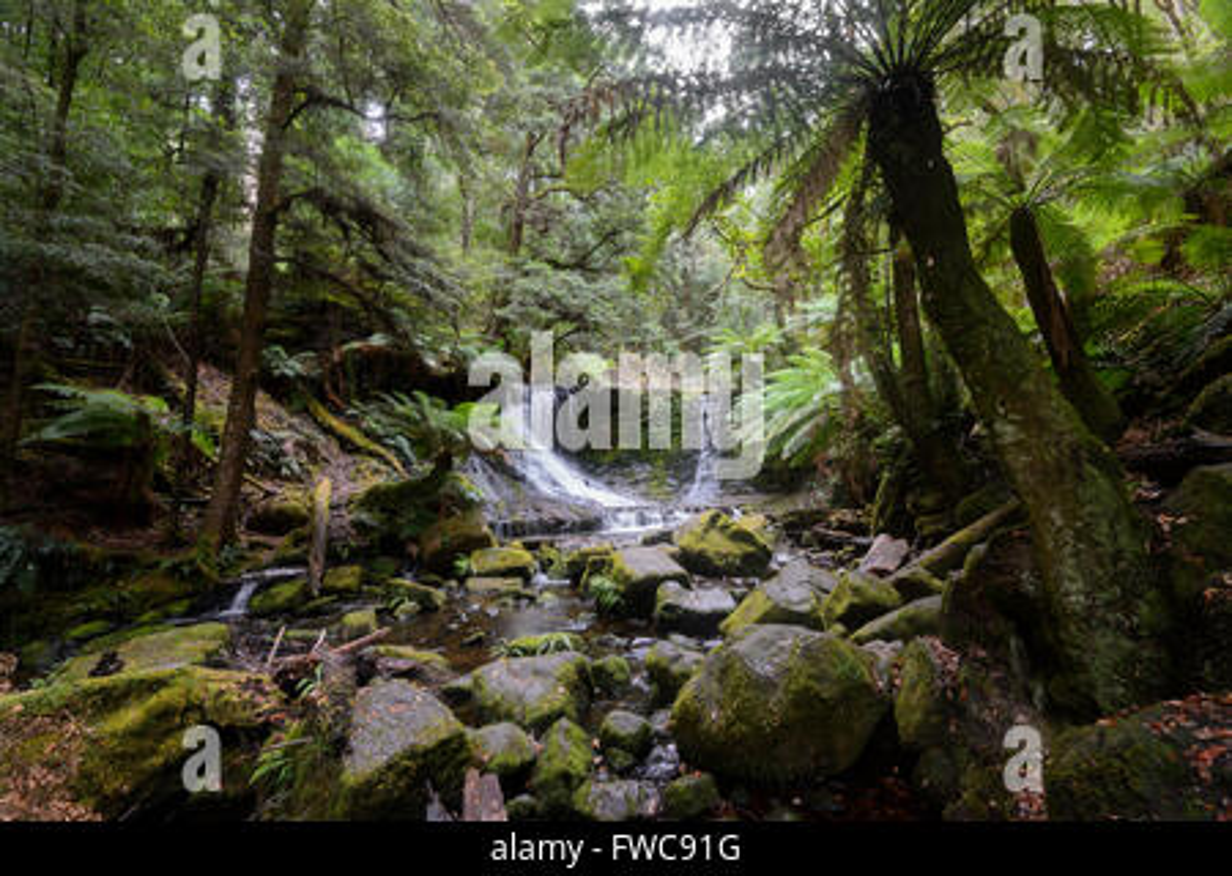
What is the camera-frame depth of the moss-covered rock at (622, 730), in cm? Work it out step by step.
Edges: (600, 722), (652, 741)
Actual size across the view: about 28.7 cm
Size in pixels = sqrt((652 - 600)^2 + (741 - 722)^2) = 55 px
Focal length: about 510 px
Distance = focal length * actual size / size in pixels = 510 * 28.7 / 55 = 266.1 cm
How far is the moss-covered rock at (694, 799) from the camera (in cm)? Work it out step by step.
Edges: (660, 796), (720, 796)
Actual size across the view: about 25.7 cm
Size in pixels = 720 - 660 = 60 px
Distance = focal length * actual size / size in pixels = 510 * 25.7 / 60 = 218.4 cm
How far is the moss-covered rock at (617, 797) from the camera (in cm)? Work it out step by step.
Edges: (574, 800), (660, 800)
Actual size across the view: about 37.1 cm
Size in pixels = 660 - 574 = 86 px
Distance = focal length * actual size / size in pixels = 510 * 37.1 / 86 = 220.0 cm
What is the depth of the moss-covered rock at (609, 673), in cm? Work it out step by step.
Edges: (591, 673), (632, 673)
Actual size across the view: about 28.2 cm
Size in pixels = 632 - 591 = 41 px
Distance = focal length * actual size / size in pixels = 510 * 28.2 / 41 = 350.8 cm
